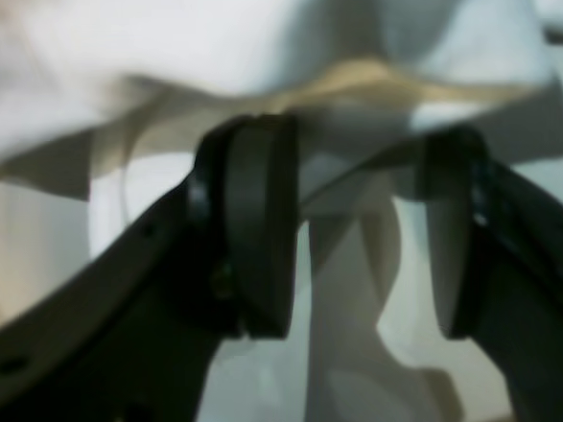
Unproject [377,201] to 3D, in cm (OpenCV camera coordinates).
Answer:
(2.4, -0.2, 12.6)

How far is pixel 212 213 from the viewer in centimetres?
8.7

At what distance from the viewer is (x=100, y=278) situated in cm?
7.7

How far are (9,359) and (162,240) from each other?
0.082 ft

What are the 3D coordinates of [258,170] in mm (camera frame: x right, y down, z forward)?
(-3, -7, 85)

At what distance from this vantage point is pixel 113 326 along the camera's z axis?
0.069m

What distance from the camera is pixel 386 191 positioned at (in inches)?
4.91

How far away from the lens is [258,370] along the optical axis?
5.95 inches

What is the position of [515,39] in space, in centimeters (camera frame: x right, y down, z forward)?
(4.3, -3.2, 9.0)

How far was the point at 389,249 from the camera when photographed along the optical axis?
0.407 ft

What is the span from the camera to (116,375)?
7.1cm

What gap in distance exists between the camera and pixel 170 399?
8.3 cm

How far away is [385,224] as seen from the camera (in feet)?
0.410
